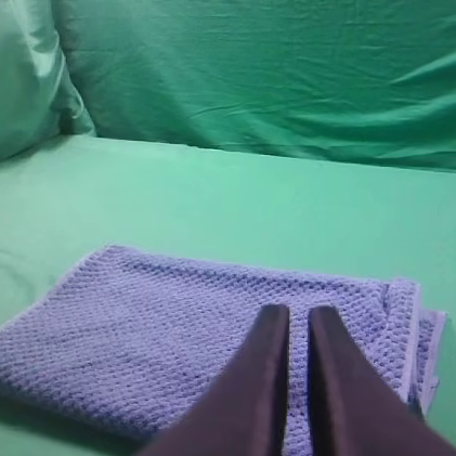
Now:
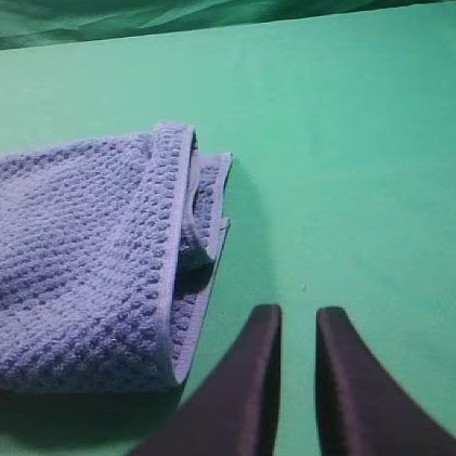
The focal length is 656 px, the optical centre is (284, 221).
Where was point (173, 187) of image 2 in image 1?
[405, 349]
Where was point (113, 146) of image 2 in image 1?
[358, 290]
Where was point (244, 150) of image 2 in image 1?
out of view
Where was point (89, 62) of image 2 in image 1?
[337, 189]
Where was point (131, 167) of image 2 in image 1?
[371, 314]
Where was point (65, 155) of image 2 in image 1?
[322, 286]
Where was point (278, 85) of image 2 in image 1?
out of view
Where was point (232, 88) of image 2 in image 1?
[453, 242]
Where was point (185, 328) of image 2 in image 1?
out of view
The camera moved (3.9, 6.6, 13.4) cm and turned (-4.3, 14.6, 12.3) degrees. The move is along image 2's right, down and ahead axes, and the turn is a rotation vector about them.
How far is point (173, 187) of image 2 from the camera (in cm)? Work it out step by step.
Same point in image 1: (405, 349)
Lens distortion: small
Corrected for the turn = (405, 349) rotated by (4.3, -14.6, -12.3) degrees = (256, 287)
Shift in y = 287 − 187 = 100 px
Pixels from centre = 287 − 221 = 66 px
Depth = (focal length × move down − pixels from centre × move ahead) / shift = (656 × 6.6 − 66 × 13.4) / 100 = (4329.6 − 884.4) / 100 = 3445.2 / 100 = 34.5 cm
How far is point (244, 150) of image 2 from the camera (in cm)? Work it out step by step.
Same point in image 1: out of view, so can't triangulate
Depth by eye ≈ 48.8 cm
